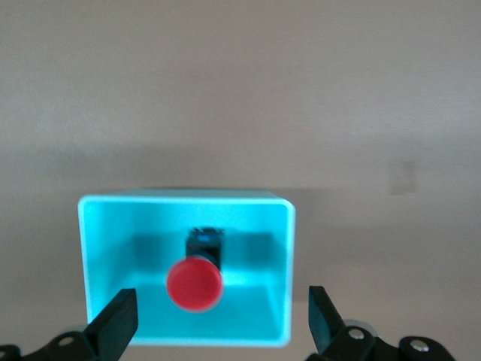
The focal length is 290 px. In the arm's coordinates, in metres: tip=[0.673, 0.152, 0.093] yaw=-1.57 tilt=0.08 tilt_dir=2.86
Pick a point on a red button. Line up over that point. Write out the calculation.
Red button: pixel (195, 283)
Spot straight below the gripper: (234, 233)
Error right in the image ≈ -0.021 m
Error up in the image ≈ -0.007 m
Image right, in the arm's axes = (cos(yaw), sin(yaw)) = (cos(-1.57), sin(-1.57)) = (0.001, -1.000)
Image up, in the arm's axes = (-sin(yaw), cos(yaw)) = (1.000, 0.001)
Move = error right × image right + error up × image up = -0.021 × (0.001, -1.000) + (-0.007) × (1.000, 0.001) = (-0.007, 0.021) m
Target = tip + move = (0.673, 0.152) + (-0.007, 0.021) = (0.666, 0.173) m
Distance to move = √((-0.007)² + 0.021²) = 0.022 m
Already lined up (within 0.02 m)? 0.022 ≥ 0.02, so no
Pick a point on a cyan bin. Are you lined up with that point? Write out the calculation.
Cyan bin: pixel (98, 248)
Spot straight below the gripper: (234, 233)
Error right in the image ≈ -0.095 m
Error up in the image ≈ 0.009 m (measured in the arm's xy plane; from this camera angle, the point appears below the landing spot)
Image right, in the arm's axes = (cos(yaw), sin(yaw)) = (cos(-1.57), sin(-1.57)) = (0.001, -1.000)
Image up, in the arm's axes = (-sin(yaw), cos(yaw)) = (1.000, 0.001)
Move = error right × image right + error up × image up = -0.095 × (0.001, -1.000) + 0.009 × (1.000, 0.001) = (0.009, 0.095) m
Target = tip + move = (0.673, 0.152) + (0.009, 0.095) = (0.682, 0.247) m
Distance to move = √(0.009² + 0.095²) = 0.095 m
Lined up (within 0.02 m)? 0.095 ≥ 0.02, so no
